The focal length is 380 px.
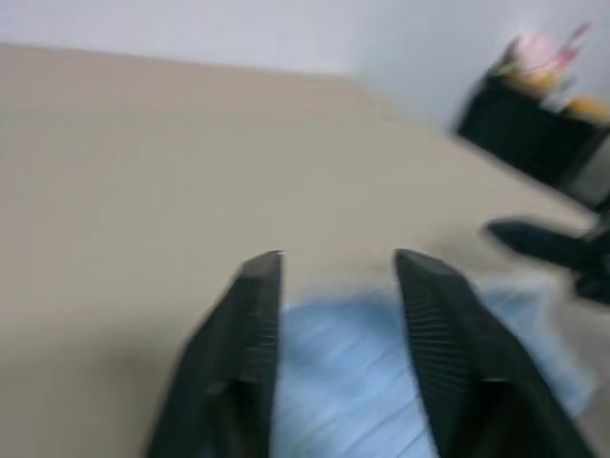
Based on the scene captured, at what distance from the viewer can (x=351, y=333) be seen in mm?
211

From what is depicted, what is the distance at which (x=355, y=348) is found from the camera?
8.11 inches

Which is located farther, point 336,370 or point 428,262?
point 336,370

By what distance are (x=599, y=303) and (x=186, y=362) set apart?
293 millimetres

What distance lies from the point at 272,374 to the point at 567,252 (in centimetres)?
25.9

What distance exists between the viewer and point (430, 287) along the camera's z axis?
79mm

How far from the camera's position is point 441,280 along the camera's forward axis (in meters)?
0.079

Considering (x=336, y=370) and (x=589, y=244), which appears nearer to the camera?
(x=336, y=370)

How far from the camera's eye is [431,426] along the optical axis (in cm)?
7.4

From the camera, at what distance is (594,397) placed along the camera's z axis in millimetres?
250

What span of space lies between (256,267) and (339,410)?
4.70 inches

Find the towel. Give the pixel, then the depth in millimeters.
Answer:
(343, 381), 187 millimeters

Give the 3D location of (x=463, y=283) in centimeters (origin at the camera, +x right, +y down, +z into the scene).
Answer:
(3.3, 1.1, 7.7)

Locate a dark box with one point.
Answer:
(534, 123)

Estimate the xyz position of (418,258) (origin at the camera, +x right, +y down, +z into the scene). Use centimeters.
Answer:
(2.8, 0.7, 9.3)

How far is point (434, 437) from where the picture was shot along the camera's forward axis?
7.3 cm

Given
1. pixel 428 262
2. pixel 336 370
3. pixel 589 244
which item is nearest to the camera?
pixel 428 262

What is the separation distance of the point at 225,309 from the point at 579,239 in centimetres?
27.5

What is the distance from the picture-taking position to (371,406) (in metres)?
0.183
